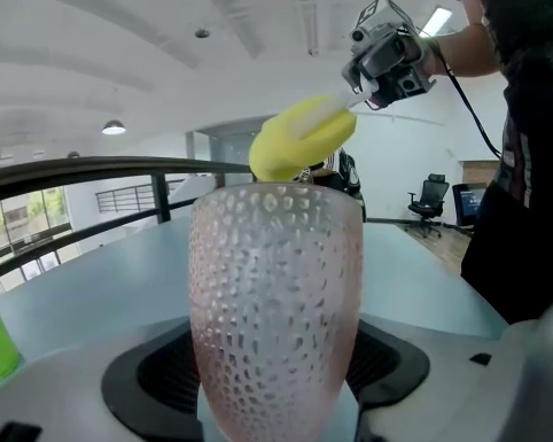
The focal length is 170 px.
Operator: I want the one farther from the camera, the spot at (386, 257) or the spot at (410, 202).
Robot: The spot at (410, 202).
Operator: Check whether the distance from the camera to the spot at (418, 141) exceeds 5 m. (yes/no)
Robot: No.
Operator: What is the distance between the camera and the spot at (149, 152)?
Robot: 3.92 m.
